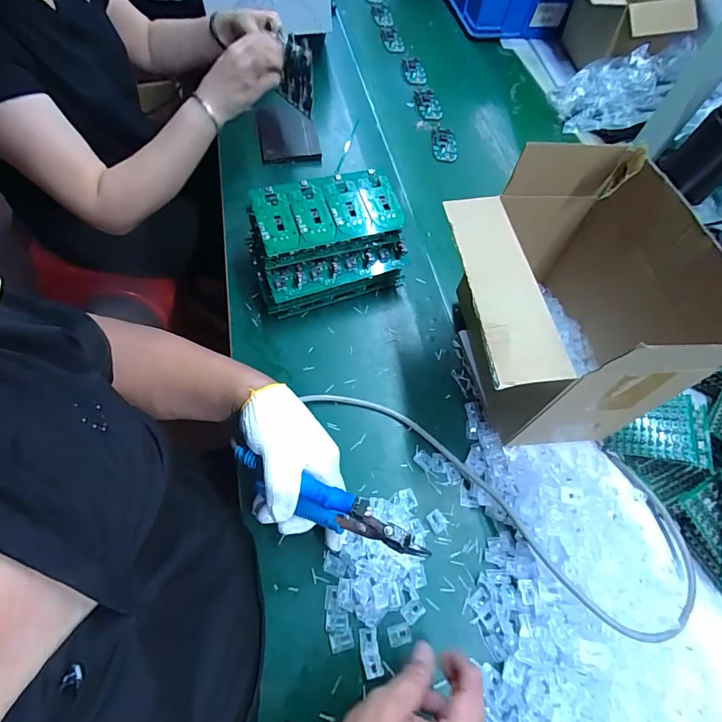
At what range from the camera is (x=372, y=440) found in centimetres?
49.6

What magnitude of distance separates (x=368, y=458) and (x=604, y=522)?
243 mm

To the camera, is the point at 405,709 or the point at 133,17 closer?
the point at 405,709

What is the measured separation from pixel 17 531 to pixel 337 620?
0.977 ft

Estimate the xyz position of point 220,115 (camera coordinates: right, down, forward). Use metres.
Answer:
(-0.196, -0.343, 0.558)

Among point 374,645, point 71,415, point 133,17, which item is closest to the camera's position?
point 71,415

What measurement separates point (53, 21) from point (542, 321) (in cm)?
74.2

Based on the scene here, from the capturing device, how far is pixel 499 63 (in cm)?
97.7

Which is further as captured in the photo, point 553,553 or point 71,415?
point 553,553

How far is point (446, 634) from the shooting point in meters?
0.425

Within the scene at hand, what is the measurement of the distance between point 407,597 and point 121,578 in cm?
27.0

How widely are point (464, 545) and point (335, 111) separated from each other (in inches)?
29.83

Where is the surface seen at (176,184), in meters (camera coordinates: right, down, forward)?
(-0.273, -0.262, 0.597)

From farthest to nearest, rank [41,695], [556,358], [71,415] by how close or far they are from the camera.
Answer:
[556,358], [71,415], [41,695]

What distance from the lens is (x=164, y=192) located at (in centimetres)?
60.2

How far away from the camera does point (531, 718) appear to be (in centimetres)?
38.1

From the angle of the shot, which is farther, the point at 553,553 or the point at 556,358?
the point at 553,553

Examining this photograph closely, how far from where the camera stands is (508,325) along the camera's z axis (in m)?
0.368

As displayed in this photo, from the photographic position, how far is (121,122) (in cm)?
66.2

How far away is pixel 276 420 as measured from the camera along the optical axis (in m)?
0.403

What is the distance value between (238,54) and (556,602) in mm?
714

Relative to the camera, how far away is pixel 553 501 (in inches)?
17.41

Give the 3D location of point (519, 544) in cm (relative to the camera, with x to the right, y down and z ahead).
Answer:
(16.2, 18.7, 45.5)
